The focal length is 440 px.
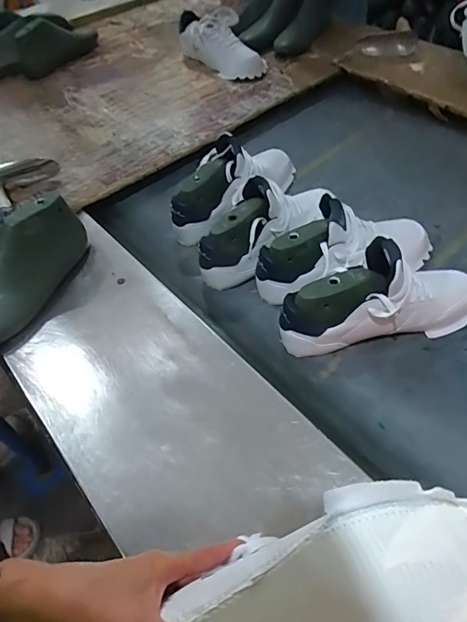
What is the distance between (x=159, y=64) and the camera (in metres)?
1.084

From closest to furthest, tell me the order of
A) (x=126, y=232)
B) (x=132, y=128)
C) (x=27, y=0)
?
(x=126, y=232) < (x=132, y=128) < (x=27, y=0)

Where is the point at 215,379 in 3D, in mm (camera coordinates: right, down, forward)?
(-23, 86, 547)

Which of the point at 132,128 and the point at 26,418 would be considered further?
the point at 26,418

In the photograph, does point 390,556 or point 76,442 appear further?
point 76,442

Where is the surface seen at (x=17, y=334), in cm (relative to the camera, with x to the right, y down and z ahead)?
(-30.0, 3.3, 60.8)

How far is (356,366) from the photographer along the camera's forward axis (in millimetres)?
588

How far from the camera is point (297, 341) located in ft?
1.925

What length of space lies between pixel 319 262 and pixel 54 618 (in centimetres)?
49.2

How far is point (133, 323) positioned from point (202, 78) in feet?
2.394

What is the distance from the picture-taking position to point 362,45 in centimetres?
107.5

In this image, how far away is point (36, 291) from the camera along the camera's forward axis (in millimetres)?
625

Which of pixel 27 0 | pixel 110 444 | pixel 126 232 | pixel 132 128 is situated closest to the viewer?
pixel 110 444

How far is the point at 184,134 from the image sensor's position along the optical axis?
0.918 meters

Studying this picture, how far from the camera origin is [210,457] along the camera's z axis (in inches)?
19.38

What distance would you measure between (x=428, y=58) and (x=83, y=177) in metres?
0.829

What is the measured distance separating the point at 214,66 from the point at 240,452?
100.0 centimetres

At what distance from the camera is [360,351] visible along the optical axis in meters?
0.607

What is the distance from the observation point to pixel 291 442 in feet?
1.595

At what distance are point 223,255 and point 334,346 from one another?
21.1 centimetres

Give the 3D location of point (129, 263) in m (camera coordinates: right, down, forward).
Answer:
(-0.171, -0.077, 0.720)

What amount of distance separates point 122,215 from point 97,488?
511 millimetres
